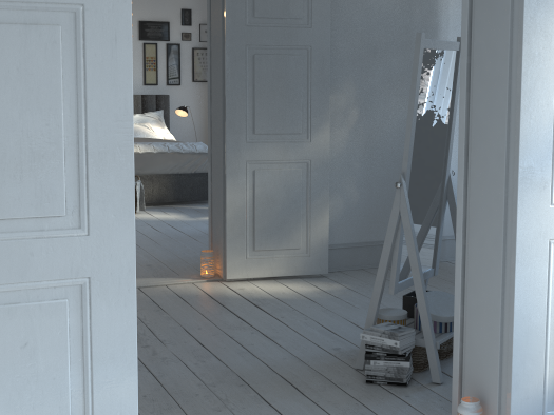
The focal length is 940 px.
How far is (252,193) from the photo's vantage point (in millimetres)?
5915

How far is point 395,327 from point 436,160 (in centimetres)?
80

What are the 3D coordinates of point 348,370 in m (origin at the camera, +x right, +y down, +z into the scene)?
(0.32, 0.73, 4.18)

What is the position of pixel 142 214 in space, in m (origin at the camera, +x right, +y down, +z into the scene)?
(-1.24, 0.06, 8.82)

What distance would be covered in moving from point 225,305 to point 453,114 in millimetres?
1833

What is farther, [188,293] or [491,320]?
[188,293]

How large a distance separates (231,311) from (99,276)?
2.73 meters

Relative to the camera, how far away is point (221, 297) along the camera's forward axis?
556 cm

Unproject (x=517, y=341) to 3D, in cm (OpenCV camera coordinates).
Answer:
(81, 45, 312)

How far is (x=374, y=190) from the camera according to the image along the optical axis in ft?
20.8

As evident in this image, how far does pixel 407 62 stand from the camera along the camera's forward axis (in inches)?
248

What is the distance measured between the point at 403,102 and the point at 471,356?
322 centimetres

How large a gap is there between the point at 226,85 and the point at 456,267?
8.94ft

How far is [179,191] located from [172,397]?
561 cm

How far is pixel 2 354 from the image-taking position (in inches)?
98.1

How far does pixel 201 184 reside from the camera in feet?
31.0

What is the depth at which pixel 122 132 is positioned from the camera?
253cm

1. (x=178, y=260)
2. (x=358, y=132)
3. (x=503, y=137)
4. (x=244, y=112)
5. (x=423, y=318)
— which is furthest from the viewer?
(x=178, y=260)

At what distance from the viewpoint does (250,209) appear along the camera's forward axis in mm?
5924

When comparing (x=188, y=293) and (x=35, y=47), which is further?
(x=188, y=293)

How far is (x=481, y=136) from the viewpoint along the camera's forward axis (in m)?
3.22

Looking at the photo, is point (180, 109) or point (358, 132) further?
point (180, 109)

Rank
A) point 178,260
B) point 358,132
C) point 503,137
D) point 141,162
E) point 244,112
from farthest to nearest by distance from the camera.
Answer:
point 141,162
point 178,260
point 358,132
point 244,112
point 503,137
